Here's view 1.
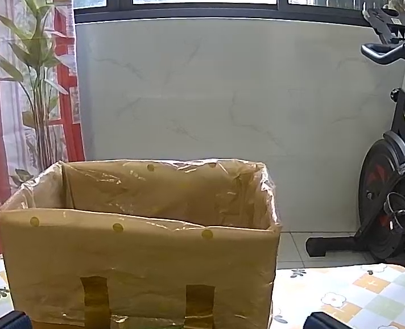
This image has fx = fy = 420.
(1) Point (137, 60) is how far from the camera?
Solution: approximately 5.9 ft
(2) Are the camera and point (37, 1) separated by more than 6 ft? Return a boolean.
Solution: false
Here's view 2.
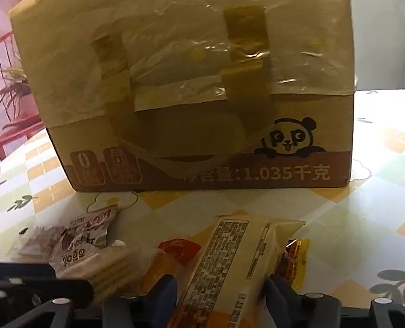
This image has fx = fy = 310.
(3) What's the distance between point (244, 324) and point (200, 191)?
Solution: approximately 0.6 ft
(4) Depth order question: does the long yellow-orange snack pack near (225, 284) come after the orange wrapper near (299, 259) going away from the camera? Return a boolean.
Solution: false
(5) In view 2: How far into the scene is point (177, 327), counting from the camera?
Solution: approximately 0.4 ft
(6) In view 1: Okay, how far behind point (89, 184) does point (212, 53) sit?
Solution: approximately 3.9 ft
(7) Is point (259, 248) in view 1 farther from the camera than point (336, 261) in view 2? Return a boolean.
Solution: true
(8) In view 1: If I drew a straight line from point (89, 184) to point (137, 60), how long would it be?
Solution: approximately 4.3 ft
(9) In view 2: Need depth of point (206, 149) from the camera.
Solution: approximately 0.9 ft
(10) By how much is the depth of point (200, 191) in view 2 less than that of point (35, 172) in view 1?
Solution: 3.9 ft
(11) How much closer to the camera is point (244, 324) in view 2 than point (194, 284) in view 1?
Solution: 1.0 ft
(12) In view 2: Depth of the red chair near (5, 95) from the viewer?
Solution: approximately 3.0 ft
